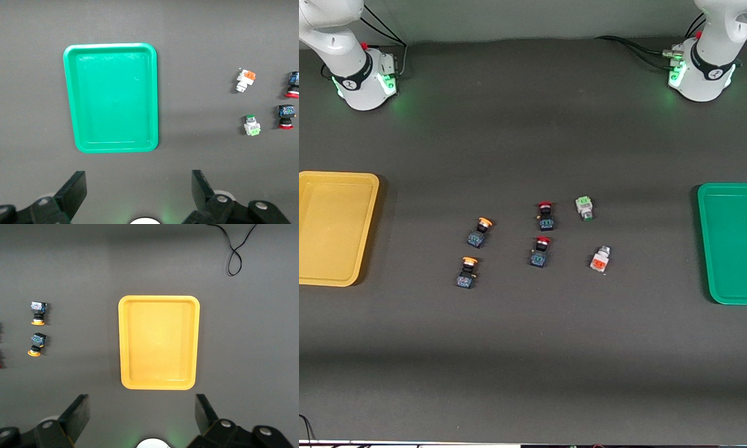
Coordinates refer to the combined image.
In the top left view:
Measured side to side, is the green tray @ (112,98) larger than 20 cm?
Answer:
Yes
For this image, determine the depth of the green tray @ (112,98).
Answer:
Approx. 56.6 cm
